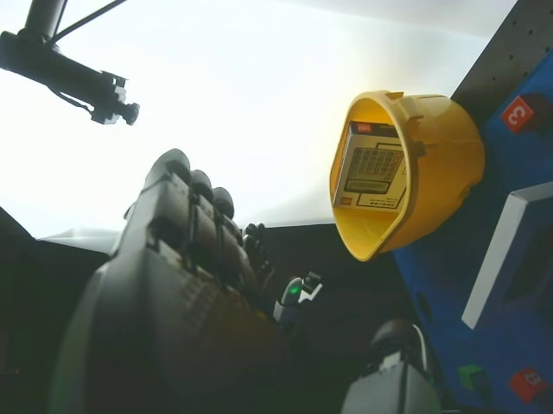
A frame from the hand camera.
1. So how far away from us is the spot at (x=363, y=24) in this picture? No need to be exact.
Roughly 38 cm
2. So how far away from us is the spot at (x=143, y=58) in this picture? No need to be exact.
Roughly 39 cm
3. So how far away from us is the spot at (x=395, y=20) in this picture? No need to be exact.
Roughly 38 cm
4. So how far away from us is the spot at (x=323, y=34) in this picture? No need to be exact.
Roughly 39 cm
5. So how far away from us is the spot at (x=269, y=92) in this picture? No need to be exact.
Roughly 46 cm
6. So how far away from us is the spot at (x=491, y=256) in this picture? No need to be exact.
Roughly 30 cm
